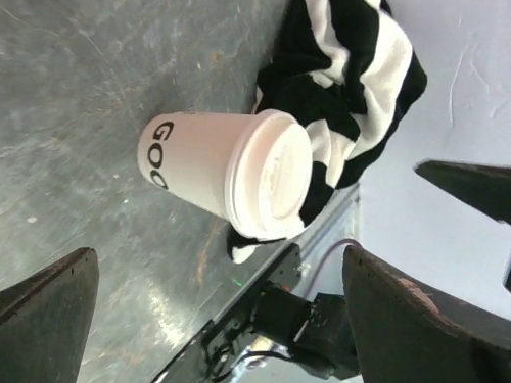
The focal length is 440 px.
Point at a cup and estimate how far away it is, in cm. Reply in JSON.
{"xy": [230, 161], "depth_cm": 27.8}
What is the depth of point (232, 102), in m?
0.433
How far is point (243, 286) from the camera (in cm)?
53.5
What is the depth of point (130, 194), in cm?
35.9
